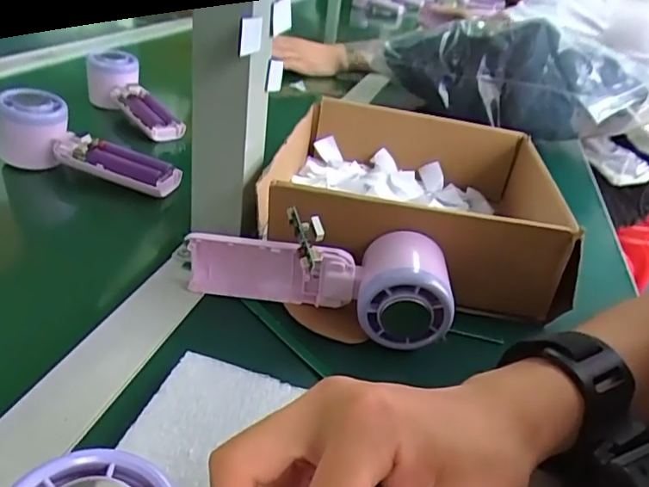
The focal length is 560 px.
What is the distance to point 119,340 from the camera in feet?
1.07

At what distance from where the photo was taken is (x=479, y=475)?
0.18 m

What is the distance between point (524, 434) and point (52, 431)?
0.21 meters

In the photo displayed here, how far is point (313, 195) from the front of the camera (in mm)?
354

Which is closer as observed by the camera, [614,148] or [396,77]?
[396,77]

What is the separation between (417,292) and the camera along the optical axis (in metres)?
0.32

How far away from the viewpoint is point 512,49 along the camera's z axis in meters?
0.68

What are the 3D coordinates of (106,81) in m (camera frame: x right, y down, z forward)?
(-0.248, -0.184, 0.633)

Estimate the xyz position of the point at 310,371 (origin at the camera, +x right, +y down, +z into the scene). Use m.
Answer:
(-0.008, 0.073, 0.317)

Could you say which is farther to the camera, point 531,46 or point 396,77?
point 396,77

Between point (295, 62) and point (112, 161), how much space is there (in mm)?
580

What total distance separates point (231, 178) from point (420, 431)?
0.818ft

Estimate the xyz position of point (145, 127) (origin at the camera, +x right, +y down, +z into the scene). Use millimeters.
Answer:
(-186, -120, 579)

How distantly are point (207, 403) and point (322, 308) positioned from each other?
10.9 cm

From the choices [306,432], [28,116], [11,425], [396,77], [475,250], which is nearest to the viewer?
[306,432]

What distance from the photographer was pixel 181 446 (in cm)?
25.2

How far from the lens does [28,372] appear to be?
71.0 cm

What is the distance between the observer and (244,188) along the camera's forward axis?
389mm

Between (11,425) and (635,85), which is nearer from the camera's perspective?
(11,425)

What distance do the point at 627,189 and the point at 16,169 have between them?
119.8cm

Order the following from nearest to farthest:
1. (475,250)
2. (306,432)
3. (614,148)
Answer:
(306,432)
(475,250)
(614,148)

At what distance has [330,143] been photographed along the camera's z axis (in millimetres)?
525

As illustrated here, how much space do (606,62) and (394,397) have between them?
24.56 inches
